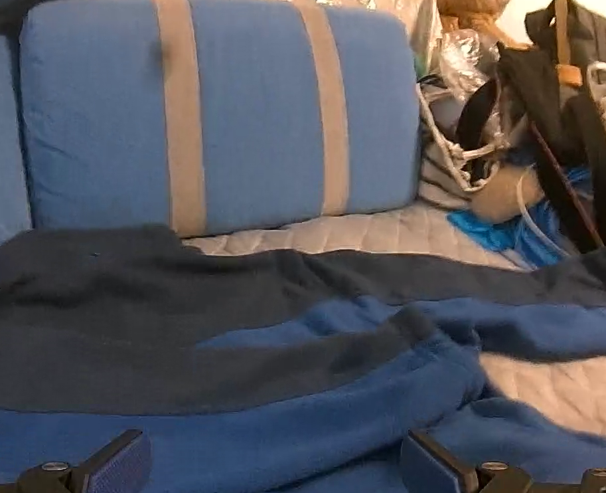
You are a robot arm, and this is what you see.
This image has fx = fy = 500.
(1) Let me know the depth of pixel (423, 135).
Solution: 0.793 meters
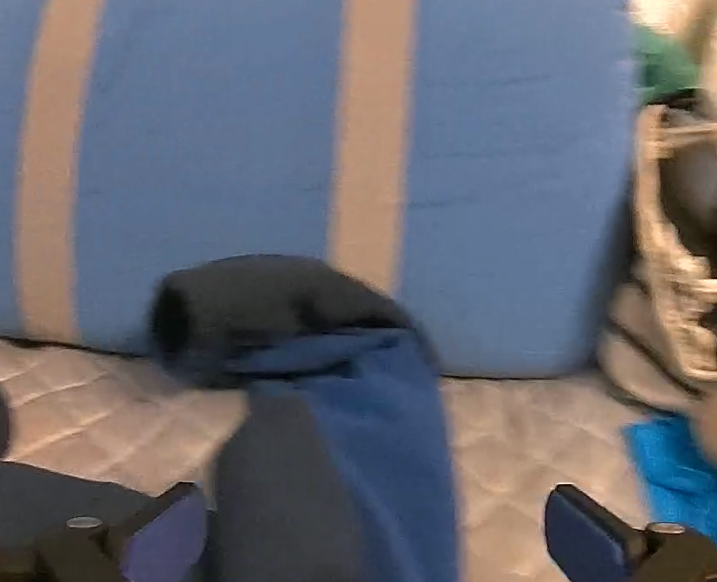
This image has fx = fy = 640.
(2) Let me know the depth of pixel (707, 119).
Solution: 0.402 meters
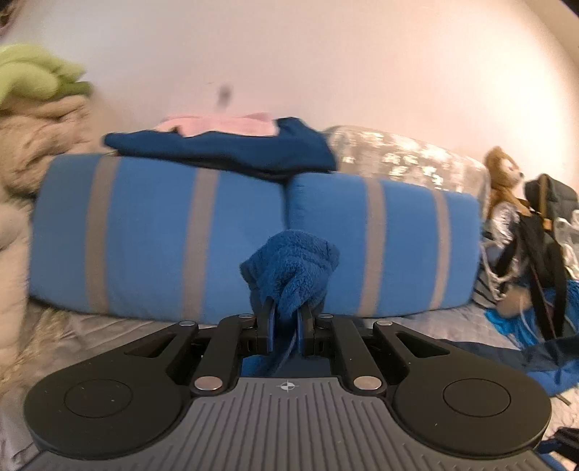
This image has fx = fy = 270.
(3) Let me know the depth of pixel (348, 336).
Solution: 0.083 meters
